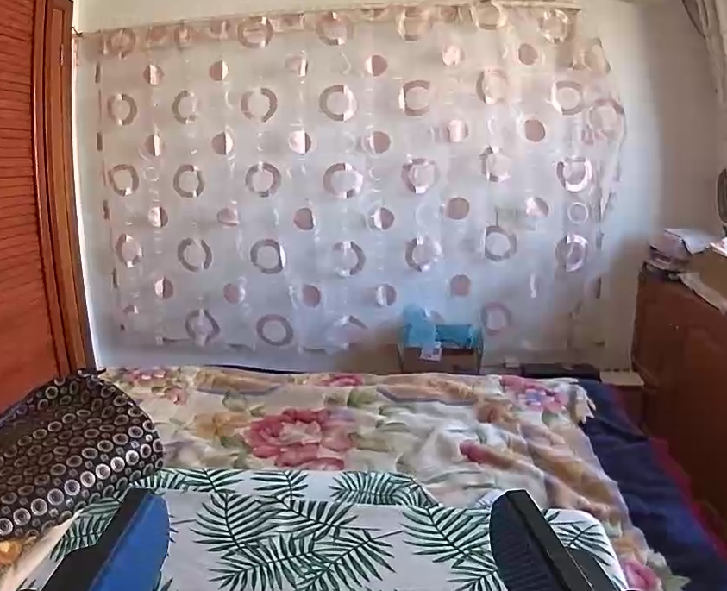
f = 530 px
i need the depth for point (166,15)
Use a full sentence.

The camera sees point (166,15) at a depth of 2.03m.

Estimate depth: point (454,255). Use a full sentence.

Relative to the camera, point (454,255) sits at a depth of 2.15m.

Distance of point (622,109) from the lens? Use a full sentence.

The camera sees point (622,109) at a depth of 1.96m.

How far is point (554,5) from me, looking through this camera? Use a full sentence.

The distance between the lens and point (554,5) is 1.90m.

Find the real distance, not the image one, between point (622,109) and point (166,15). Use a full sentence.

Measured point to point, point (622,109) and point (166,15) are 1.94m apart.

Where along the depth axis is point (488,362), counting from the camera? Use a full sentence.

The estimated depth of point (488,362) from the camera is 2.17m.

